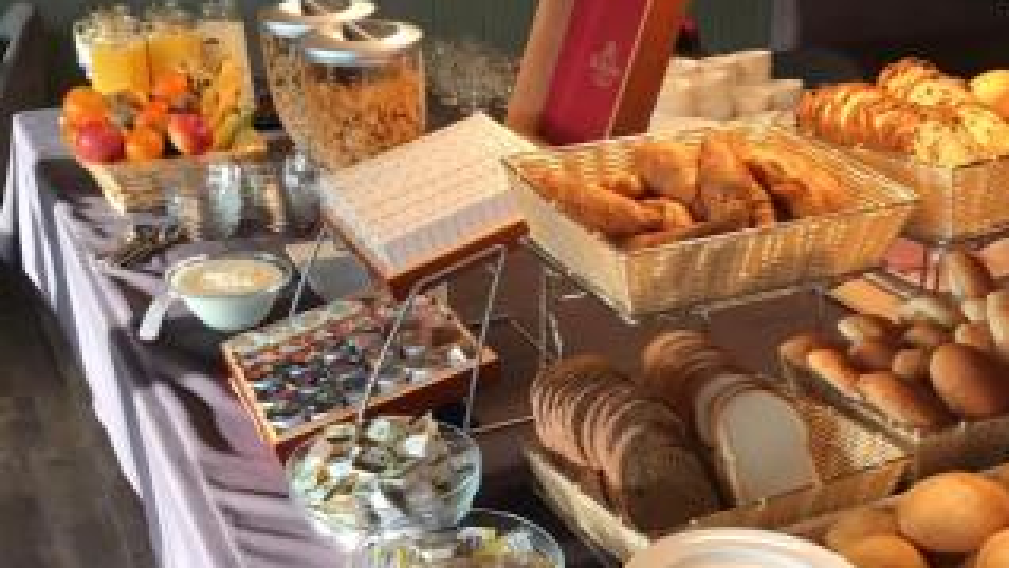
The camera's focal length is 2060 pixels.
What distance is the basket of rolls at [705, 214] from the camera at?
Depth: 2.01m.

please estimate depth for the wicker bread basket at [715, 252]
Roughly 1.92m.

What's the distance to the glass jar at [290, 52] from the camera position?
The depth is 2.69m.

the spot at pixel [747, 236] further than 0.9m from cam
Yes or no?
Yes.

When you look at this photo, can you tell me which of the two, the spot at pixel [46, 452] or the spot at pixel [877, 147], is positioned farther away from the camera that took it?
The spot at pixel [46, 452] is the farther one.

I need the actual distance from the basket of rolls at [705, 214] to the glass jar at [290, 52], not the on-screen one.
Roughly 0.89m.

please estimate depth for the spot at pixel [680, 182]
Around 2.05m.

